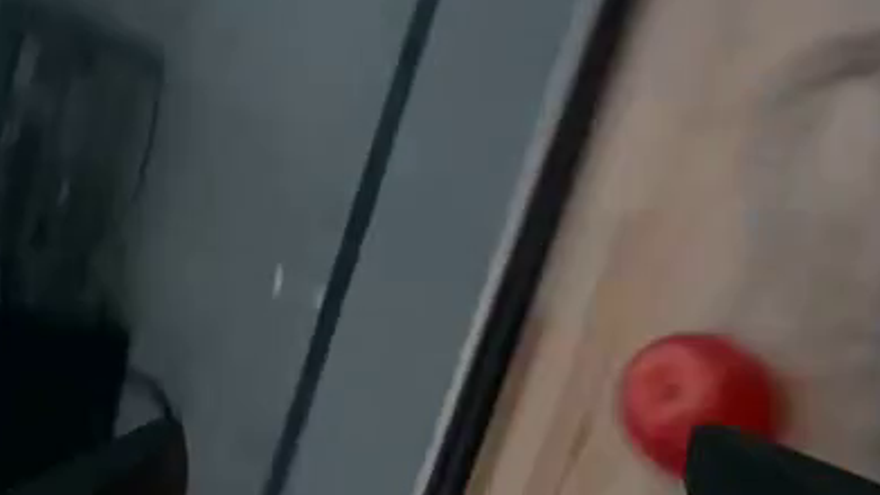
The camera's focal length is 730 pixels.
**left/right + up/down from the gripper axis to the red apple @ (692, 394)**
Right 5.5 inches; down 3.8 inches.

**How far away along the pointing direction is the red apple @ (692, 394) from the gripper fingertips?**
9.0 inches.

